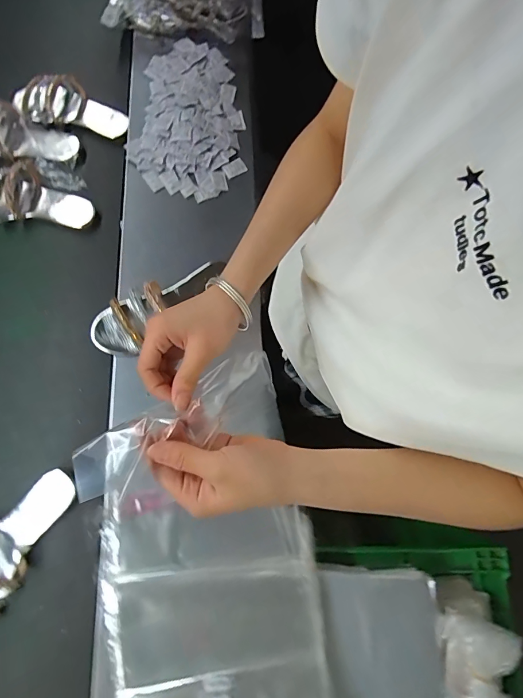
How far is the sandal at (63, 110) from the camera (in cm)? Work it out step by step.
Edge pixels: (13, 96), (129, 120)
True size ≈ 23.2 cm
Size in the image = sqrt((129 - 13)^2 + (120 - 96)^2) = 118 px
Focal length ≈ 380 px
Distance from the camera = focal length * true size / size in the image = 380 * 23.2 / 118 = 74.7 cm
